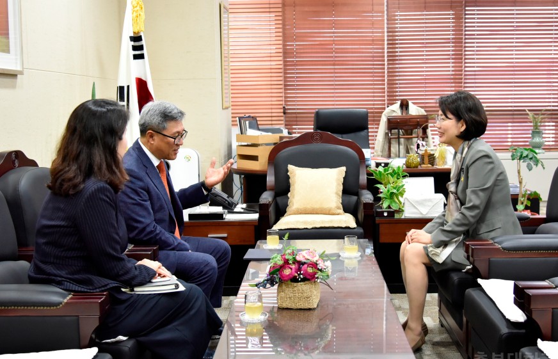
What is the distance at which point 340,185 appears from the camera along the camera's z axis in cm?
422

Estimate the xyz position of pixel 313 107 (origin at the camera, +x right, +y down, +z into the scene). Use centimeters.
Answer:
(47, -99, 798)

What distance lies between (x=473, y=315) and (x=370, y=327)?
621 millimetres

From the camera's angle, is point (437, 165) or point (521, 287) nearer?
point (521, 287)

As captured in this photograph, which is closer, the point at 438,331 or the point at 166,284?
the point at 166,284

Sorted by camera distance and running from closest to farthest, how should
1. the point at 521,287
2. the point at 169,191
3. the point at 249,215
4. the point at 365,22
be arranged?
the point at 521,287 → the point at 169,191 → the point at 249,215 → the point at 365,22

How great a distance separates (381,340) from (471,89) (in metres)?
6.50

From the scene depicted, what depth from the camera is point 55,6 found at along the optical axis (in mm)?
3617

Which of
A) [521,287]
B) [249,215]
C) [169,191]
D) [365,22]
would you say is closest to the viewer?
[521,287]

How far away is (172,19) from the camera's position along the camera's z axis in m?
5.25

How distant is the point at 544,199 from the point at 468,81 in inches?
73.0

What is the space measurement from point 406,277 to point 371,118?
16.3ft

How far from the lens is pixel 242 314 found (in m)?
2.33

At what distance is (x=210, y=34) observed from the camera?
5269mm

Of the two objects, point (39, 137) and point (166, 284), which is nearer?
point (166, 284)

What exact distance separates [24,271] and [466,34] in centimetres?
680

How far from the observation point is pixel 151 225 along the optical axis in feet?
9.47

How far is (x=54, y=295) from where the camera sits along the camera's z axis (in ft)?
6.68

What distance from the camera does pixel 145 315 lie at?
2272 mm

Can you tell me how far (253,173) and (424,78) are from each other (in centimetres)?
383

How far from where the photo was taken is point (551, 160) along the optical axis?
7.62 meters

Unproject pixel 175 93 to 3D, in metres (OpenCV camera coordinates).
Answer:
(-0.93, -0.77, 5.31)

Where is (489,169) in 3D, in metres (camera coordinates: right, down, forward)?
(1.06, -0.05, 2.92)
